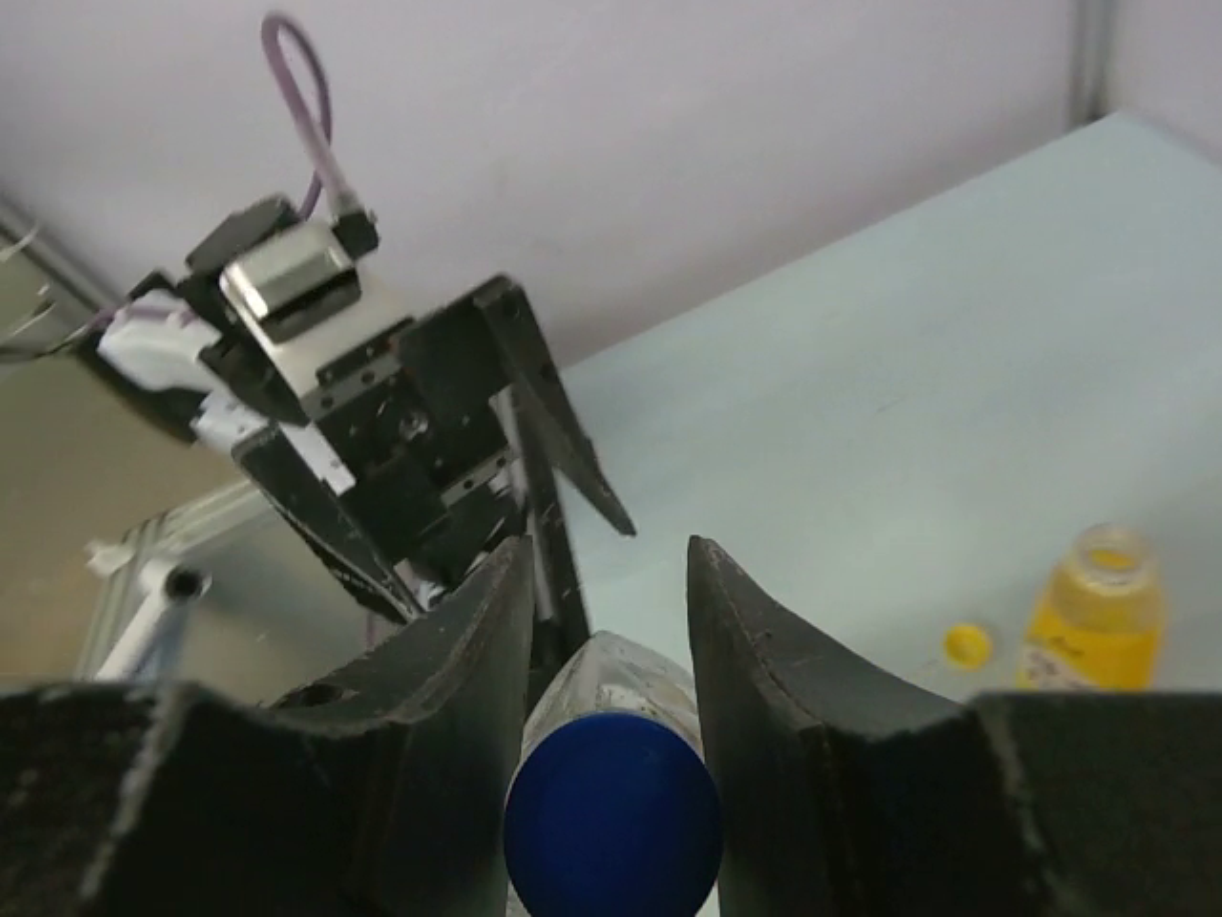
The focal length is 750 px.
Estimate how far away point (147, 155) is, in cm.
67.2
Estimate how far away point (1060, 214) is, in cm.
73.3
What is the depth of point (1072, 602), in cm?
33.3
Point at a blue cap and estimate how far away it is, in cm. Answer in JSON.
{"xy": [611, 818], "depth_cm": 9.9}
